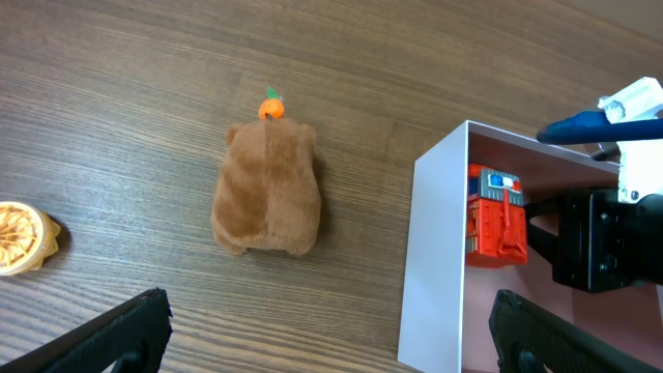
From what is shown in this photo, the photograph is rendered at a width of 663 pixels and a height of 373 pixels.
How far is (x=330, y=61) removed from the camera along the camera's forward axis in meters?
0.37

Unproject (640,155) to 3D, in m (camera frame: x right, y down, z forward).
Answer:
(0.198, -0.020, 0.213)

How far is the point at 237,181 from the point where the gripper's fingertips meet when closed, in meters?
0.14

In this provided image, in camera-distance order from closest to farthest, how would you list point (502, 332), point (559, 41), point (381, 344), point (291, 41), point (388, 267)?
point (502, 332), point (381, 344), point (388, 267), point (291, 41), point (559, 41)

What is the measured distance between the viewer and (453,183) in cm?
26.1

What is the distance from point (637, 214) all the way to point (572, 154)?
0.10 metres

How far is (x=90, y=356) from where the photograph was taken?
0.07 metres

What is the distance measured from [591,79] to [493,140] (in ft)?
0.97

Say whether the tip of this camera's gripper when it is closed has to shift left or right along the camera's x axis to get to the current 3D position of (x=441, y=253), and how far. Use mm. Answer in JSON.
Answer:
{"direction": "right", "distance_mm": 84}

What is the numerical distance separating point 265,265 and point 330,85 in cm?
19.6

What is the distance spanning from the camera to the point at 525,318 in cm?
7.9

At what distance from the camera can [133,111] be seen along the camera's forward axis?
11.85 inches

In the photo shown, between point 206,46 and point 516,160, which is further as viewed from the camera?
point 206,46

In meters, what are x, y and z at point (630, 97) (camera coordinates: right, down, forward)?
(0.196, -0.059, 0.218)

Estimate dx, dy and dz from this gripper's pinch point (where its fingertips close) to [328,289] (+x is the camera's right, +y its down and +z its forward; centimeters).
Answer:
(-0.2, 5.5, 19.7)

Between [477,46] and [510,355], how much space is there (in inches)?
16.84

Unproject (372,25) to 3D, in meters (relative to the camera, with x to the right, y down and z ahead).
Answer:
(0.047, -0.191, 0.395)

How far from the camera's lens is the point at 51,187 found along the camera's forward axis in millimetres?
267

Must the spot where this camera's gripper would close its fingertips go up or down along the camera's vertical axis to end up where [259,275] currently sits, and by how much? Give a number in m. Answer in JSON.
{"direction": "down", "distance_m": 0.040}

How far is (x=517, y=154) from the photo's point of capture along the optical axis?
0.30 m

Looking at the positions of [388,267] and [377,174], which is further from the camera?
[377,174]

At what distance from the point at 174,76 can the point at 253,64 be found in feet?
0.25

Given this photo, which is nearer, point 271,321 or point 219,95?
point 271,321

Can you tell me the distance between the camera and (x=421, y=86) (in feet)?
1.26

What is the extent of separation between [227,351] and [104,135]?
0.21 metres

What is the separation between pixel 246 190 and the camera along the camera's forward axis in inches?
8.61

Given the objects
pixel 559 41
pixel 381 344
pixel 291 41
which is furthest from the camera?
pixel 559 41
